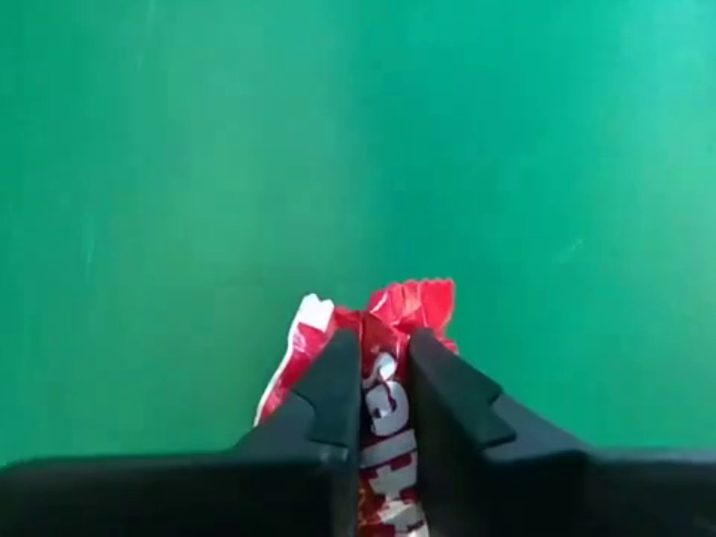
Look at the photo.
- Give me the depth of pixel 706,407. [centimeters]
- approximately 13.9 cm
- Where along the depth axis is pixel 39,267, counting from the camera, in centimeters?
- approximately 13.3 cm
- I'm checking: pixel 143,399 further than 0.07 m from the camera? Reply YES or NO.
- YES
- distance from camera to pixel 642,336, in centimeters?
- approximately 14.2 cm
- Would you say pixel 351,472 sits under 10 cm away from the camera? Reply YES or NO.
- YES
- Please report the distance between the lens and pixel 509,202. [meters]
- approximately 0.148 m
